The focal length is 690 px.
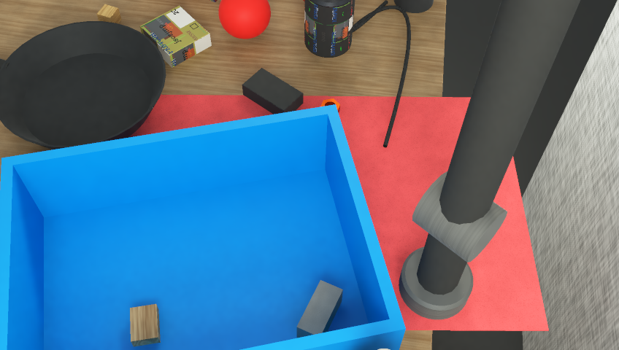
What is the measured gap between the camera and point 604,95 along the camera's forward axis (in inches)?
45.33

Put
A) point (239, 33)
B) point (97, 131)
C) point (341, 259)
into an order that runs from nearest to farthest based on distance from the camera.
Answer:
point (341, 259) → point (97, 131) → point (239, 33)

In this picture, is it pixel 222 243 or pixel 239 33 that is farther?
pixel 239 33

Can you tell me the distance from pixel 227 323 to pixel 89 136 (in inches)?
13.72

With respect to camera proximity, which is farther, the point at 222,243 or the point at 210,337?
the point at 222,243

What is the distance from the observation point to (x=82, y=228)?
0.89 meters

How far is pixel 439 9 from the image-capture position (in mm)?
1136

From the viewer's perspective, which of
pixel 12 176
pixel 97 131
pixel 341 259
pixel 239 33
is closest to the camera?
pixel 12 176

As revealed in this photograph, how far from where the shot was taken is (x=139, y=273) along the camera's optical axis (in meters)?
0.85

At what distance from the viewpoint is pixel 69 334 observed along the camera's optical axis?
0.81 m

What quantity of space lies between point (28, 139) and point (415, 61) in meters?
0.57

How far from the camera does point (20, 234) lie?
780 millimetres

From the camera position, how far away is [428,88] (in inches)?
40.79

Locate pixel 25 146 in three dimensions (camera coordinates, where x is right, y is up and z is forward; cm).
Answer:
(-39.8, 4.0, 96.7)

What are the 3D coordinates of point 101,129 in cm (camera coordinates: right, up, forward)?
(-29.4, 6.5, 97.7)

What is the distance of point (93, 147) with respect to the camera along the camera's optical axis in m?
0.81

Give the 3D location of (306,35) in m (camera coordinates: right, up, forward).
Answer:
(-0.005, 0.214, 1.058)

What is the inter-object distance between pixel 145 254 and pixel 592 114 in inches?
31.58

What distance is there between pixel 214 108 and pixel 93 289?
0.32 meters

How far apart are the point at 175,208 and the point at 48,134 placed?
22.6 cm

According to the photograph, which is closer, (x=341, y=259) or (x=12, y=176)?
(x=12, y=176)

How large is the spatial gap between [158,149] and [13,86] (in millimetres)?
311

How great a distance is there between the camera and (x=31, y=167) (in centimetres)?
80.9
